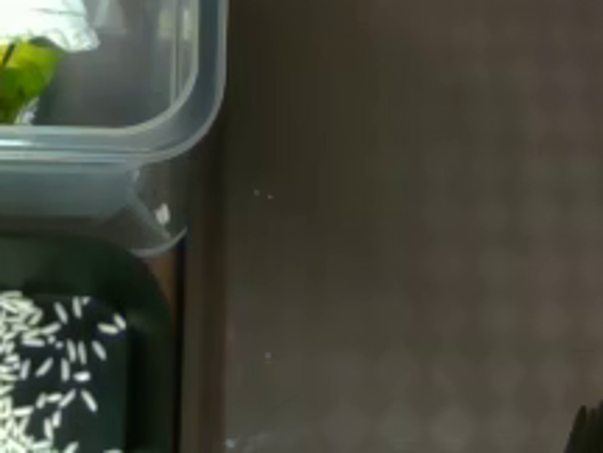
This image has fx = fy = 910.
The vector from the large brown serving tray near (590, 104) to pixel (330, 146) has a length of 10.0 centimetres.
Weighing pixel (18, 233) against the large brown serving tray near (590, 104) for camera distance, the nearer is pixel (18, 233).
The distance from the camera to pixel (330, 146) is 31.6 centimetres.
